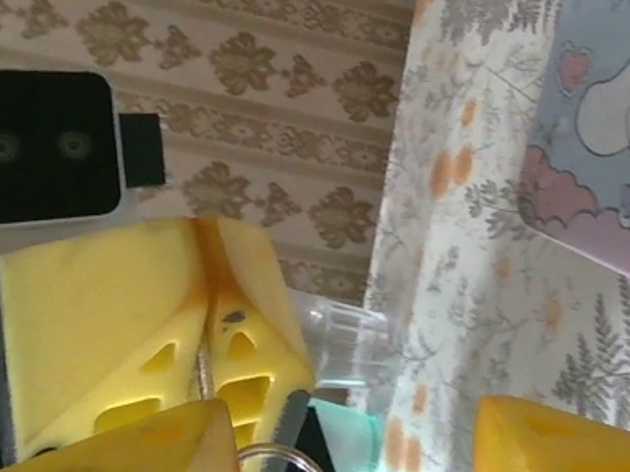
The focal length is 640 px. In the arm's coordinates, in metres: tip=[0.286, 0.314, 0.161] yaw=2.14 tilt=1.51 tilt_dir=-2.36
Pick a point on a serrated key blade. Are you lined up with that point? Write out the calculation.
Serrated key blade: at (291, 421)
Going straight down, the gripper lands: right of the image
Gap right in the image ≈ -0.027 m
Gap up in the image ≈ 0.017 m
Image right, in the arm's axes = (cos(yaw), sin(yaw)) = (cos(2.14), sin(2.14)) = (-0.539, 0.842)
Image up, in the arm's axes = (-sin(yaw), cos(yaw)) = (-0.842, -0.539)
Move = gap right * image right + gap up * image up = -0.027 * (-0.539, 0.842) + 0.017 * (-0.842, -0.539) = (0.000, -0.032) m
Goal = tip + move = (0.286, 0.314) + (0.000, -0.032) = (0.286, 0.282) m
Length of the move = sqrt(0.000^2 + (-0.032)^2) = 0.032 m
Lined up (within 0.02 m)? 0.032 >= 0.02, so no
